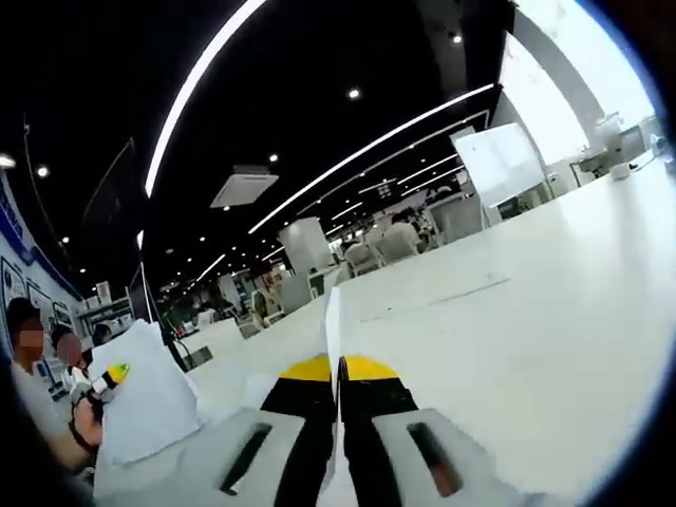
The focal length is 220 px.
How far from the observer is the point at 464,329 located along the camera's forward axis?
222 millimetres

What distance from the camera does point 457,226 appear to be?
1.043m

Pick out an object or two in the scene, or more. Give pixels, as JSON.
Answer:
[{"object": "paper sheet", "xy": [334, 322]}]

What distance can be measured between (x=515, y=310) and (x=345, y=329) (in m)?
0.312

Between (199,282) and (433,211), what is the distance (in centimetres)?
542.8

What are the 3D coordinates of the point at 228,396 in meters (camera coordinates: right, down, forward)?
(-0.177, 0.227, 0.275)

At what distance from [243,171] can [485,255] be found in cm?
324.0

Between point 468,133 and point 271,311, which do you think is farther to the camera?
point 468,133

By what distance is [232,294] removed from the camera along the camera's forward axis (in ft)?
16.099

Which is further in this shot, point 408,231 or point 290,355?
point 408,231

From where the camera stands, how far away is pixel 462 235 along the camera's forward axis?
0.997m

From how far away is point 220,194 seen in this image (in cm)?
300.6

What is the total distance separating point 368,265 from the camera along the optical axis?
3631 mm

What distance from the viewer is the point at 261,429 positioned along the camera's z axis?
0.204ft

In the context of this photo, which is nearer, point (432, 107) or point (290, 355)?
point (290, 355)

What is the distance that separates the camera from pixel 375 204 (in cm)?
298.7

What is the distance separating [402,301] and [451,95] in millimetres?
4386

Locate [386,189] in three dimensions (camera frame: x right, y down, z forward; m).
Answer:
(0.664, -0.934, 2.959)
